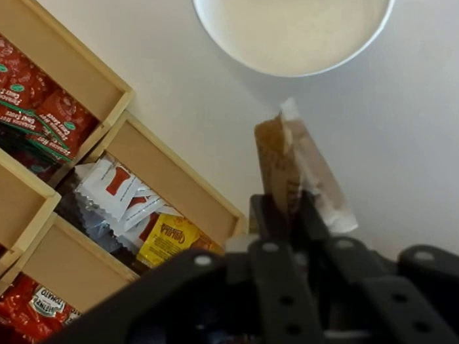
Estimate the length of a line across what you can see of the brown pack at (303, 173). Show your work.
Real span: about 2.3 cm
Endpoints: (265, 194), (326, 161)
Span in the image = sqrt((326 - 265)^2 + (194 - 161)^2) = 69 px
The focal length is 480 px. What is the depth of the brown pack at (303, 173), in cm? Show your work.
Distance = focal length * real span / span in the image = 480 * 2.3 / 69 = 16.0 cm
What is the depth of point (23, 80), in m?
0.37
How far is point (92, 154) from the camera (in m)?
0.41
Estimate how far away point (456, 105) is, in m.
0.34
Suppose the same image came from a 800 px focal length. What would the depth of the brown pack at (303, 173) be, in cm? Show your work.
Distance = focal length * real span / span in the image = 800 * 2.3 / 69 = 26.7 cm
